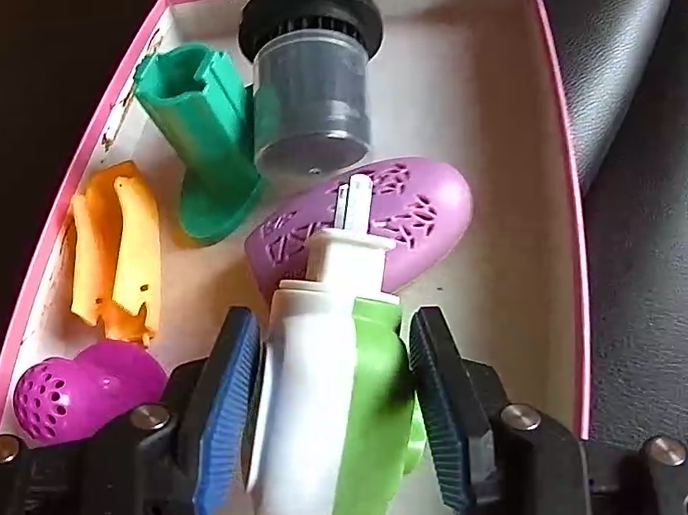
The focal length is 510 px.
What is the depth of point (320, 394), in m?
0.094
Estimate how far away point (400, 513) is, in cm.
12.7
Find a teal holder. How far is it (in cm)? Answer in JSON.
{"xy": [204, 87], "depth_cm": 17.3}
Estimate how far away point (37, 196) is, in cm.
24.2
